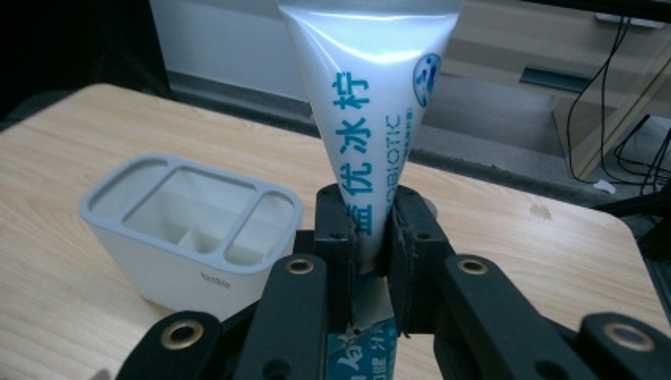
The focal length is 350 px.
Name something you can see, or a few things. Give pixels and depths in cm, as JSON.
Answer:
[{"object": "upright toothpaste tube", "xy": [367, 103], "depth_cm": 7.4}, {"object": "white holder", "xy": [190, 230], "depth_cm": 30.4}]

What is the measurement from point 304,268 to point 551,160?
5.621 ft

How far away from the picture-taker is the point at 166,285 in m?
0.26

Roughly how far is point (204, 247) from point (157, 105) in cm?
33.0

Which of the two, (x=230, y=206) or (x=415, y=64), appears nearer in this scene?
(x=415, y=64)

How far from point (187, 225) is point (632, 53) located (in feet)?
4.63

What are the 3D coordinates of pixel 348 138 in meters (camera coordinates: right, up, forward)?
(0.003, 0.012, 0.078)

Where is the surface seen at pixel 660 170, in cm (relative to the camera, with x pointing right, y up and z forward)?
(138.5, 8.3, 145.3)

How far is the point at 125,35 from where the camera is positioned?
1.27m

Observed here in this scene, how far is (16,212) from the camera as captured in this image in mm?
364

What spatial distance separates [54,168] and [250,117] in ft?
3.89

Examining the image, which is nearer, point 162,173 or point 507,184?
point 162,173

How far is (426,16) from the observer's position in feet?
0.23

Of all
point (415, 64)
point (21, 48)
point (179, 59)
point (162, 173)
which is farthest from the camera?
point (179, 59)

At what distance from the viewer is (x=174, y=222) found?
0.946 ft

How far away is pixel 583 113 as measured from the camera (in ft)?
4.53

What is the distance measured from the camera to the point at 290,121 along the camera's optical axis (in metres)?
1.56

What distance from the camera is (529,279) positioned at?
0.35 meters
